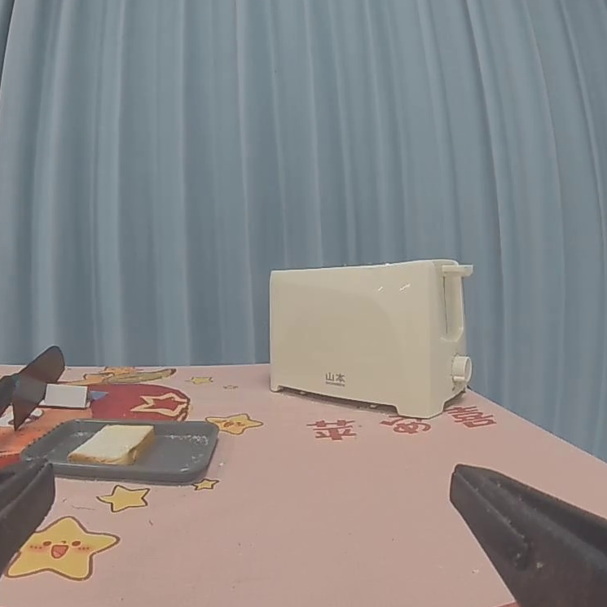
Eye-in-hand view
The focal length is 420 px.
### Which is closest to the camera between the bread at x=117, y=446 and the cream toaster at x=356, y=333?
The bread.

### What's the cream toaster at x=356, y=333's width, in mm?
150 millimetres.

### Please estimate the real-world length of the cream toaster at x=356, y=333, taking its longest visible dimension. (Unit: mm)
234 millimetres.

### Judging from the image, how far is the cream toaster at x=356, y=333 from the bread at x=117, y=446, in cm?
26.7 centimetres.

